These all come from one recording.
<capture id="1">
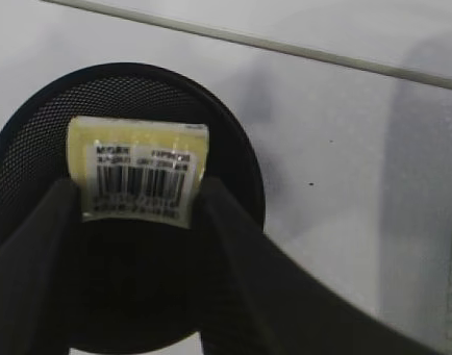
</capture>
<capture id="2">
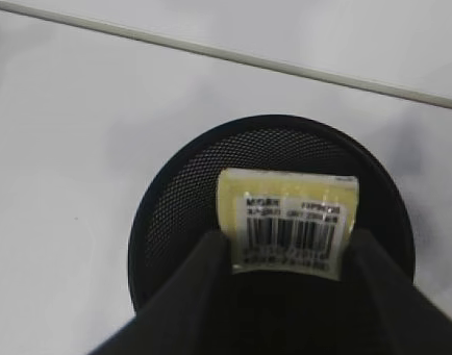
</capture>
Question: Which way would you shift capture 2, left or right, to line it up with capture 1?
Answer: Left.

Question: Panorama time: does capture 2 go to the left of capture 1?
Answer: Yes.

